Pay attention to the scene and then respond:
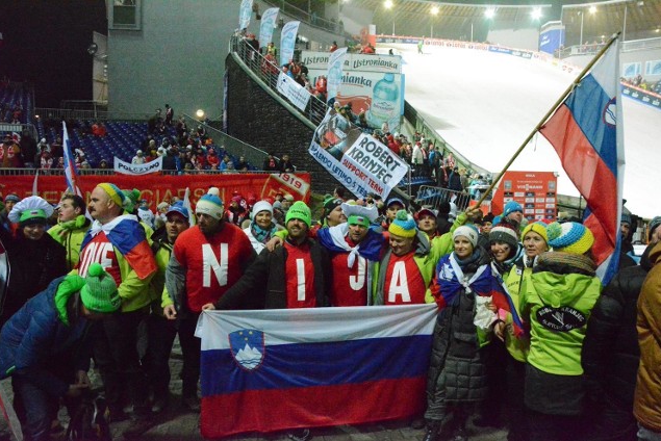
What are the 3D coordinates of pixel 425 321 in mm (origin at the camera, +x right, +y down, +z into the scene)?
(831, 890, 4484)

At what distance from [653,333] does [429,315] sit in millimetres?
2116

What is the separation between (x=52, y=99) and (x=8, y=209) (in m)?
24.3

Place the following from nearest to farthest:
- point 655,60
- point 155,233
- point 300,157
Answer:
point 155,233 → point 300,157 → point 655,60

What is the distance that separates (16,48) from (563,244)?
31612 mm

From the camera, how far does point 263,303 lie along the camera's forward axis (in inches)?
184

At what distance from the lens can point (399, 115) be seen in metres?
21.3

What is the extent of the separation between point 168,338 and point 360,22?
50.5 m

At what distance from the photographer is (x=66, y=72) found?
2859 cm

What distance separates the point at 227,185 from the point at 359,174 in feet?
19.9

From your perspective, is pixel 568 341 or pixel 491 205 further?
pixel 491 205

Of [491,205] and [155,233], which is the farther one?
[491,205]

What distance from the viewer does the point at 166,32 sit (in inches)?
1058

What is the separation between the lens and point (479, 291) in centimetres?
410

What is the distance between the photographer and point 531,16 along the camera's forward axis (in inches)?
2294

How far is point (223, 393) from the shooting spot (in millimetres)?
4162

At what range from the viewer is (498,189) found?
12.1m

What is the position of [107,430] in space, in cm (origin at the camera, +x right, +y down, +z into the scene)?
(-142, 134, 326)

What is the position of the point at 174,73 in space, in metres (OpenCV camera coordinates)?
(-8.22, -7.76, 26.94)

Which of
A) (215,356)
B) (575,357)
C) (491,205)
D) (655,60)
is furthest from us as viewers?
(655,60)

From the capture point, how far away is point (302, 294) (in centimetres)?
442

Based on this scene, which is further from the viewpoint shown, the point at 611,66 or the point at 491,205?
the point at 491,205

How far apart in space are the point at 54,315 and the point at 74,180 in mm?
4156
